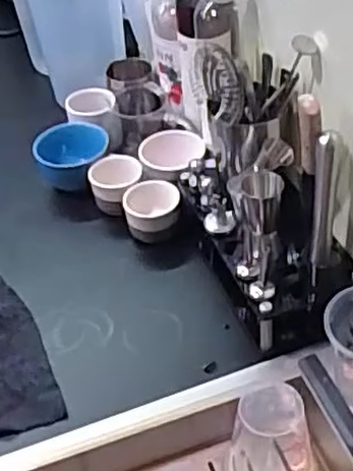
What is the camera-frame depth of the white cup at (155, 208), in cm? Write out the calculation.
Edges: (151, 179), (151, 244)
Real size across the view ≈ 7.9 cm
Apparent size = 244 - 179 = 65 px
Focal length ≈ 690 px
Depth = focal length × real size / apparent size = 690 × 7.9 / 65 = 83.9 cm
